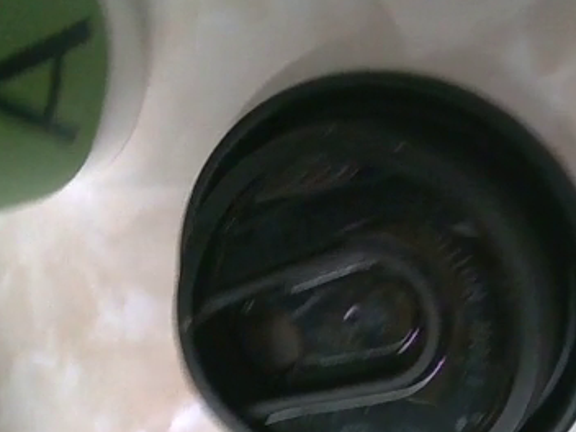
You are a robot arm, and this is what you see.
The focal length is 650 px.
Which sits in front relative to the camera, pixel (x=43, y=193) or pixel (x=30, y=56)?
Pixel (x=30, y=56)
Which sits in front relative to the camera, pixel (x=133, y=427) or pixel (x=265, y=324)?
Pixel (x=265, y=324)
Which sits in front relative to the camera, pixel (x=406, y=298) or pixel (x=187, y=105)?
Pixel (x=406, y=298)
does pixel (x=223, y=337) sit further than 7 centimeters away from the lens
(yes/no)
Yes
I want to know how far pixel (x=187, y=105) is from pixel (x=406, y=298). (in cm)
6.7 centimeters
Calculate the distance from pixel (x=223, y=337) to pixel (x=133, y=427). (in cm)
6.0 centimeters
